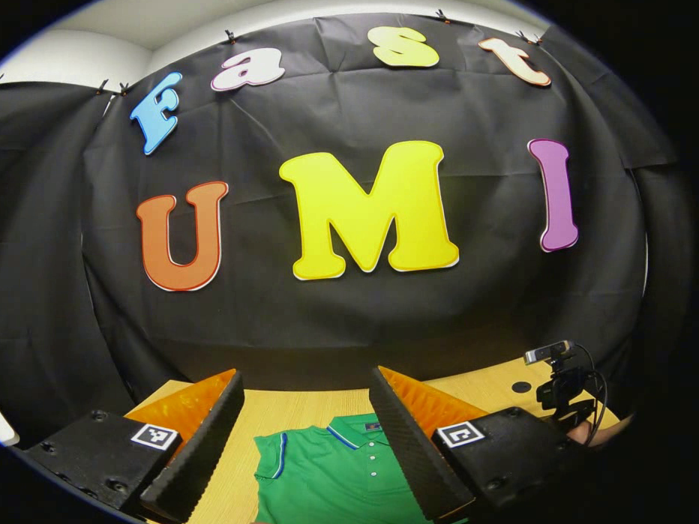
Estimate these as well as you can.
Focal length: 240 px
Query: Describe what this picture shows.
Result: A gripper is held over a wooden table with a green polo shirt on it, in front of a black curtain with colourful letters spelling "Fast UMI".
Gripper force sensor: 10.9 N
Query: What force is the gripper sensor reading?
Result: 10.9 N
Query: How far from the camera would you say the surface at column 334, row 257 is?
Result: The distance from the camera to the surface at column 334, row 257 comes out to 45.7 centimeters.
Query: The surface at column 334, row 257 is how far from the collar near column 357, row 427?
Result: Going straight from the collar near column 357, row 427 to the surface at column 334, row 257 covers 39.7 centimeters.
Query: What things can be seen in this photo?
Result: A green polo shirt, a wooden table, a black curtain, colourful letters, two gripper fingers with square markers, and a small black device with a cable.
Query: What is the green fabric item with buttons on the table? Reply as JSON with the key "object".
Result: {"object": "polo shirt"}
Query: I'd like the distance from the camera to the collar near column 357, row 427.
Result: The collar near column 357, row 427 sits 37.4 centimeters from the camera.
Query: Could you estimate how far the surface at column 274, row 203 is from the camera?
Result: The distance from the camera to the surface at column 274, row 203 is 45.8 centimeters.
